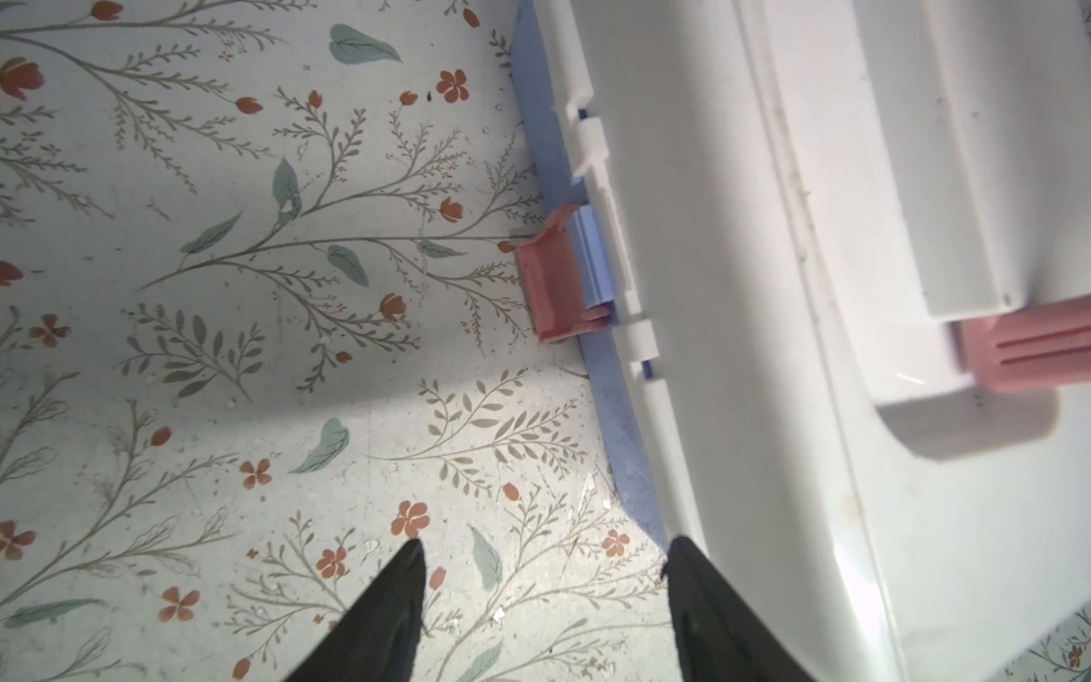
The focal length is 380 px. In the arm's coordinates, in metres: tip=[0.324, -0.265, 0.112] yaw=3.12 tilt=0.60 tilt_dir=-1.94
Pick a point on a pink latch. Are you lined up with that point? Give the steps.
Pink latch: pixel (562, 318)
Where the gripper would land, going straight down: (496, 471)
Error right in the image ~ 0.024 m
Error up in the image ~ 0.067 m
Image right, in the arm's axes = (cos(yaw), sin(yaw)) = (cos(3.12), sin(3.12)) = (-1.000, 0.022)
Image up, in the arm's axes = (-sin(yaw), cos(yaw)) = (-0.022, -1.000)
Move = error right * image right + error up * image up = 0.024 * (-1.000, 0.022) + 0.067 * (-0.022, -1.000) = (-0.025, -0.066) m
Goal = tip + move = (0.324, -0.265) + (-0.025, -0.066) = (0.299, -0.331) m
Length of the move = sqrt((-0.025)**2 + (-0.066)**2) = 0.071 m
Lined up (within 0.02 m)? 0.071 >= 0.02, so no
